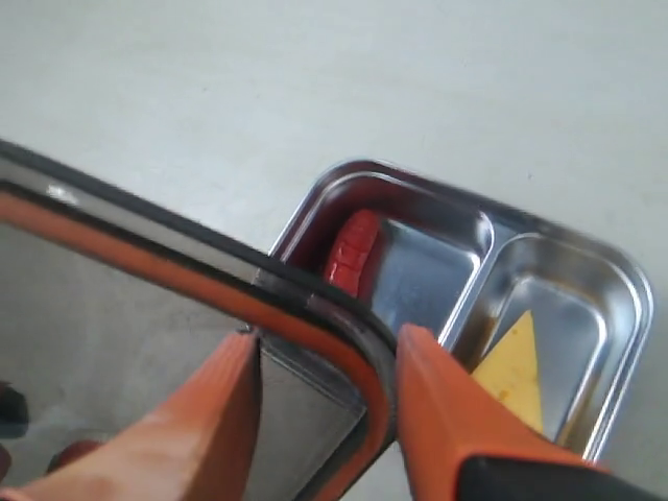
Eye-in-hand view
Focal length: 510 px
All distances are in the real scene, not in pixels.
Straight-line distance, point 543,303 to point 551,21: 24.6 cm.
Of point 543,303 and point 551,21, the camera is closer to point 543,303.
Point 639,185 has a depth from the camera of 35.9 cm.
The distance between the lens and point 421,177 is 33.9 cm.
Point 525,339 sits 30.7 cm from the camera.
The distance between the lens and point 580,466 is 6.8 cm.
